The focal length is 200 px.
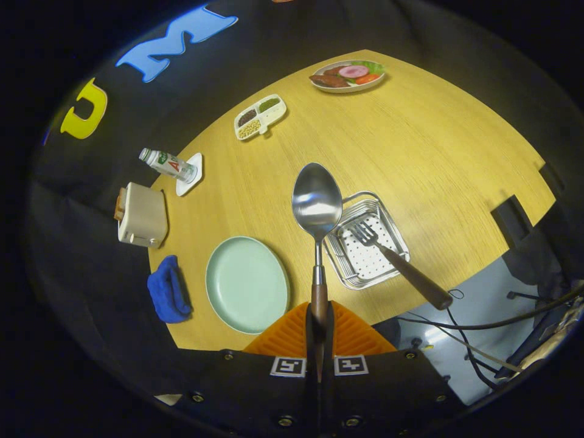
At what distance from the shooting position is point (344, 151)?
326mm

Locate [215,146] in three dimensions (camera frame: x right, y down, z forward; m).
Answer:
(-0.240, -0.249, 0.526)

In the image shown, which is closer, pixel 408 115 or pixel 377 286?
pixel 377 286

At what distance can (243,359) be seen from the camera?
0.206ft

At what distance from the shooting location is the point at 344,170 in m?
0.32

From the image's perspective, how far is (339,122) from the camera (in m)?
0.35

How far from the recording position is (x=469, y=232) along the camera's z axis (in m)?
0.20

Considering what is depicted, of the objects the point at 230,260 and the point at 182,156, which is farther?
the point at 182,156

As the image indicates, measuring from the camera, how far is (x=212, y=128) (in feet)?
1.91

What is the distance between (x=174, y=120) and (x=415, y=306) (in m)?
0.84

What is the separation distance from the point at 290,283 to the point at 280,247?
0.234 feet

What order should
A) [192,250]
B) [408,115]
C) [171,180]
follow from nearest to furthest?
[408,115] < [192,250] < [171,180]

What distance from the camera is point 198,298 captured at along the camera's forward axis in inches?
15.32

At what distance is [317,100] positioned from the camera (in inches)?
15.80

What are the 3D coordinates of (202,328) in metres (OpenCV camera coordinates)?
(-0.232, 0.297, 0.366)

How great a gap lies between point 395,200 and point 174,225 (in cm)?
56.1

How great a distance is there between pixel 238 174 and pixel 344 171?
0.24 m

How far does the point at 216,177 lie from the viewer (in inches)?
18.42

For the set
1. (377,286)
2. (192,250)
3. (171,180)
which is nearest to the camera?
(377,286)

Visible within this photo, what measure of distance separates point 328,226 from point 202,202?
1.360 feet

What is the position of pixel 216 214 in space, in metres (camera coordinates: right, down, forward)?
(-0.174, -0.012, 0.425)

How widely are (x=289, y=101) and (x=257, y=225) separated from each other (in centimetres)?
39.4

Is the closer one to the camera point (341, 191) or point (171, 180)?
point (341, 191)
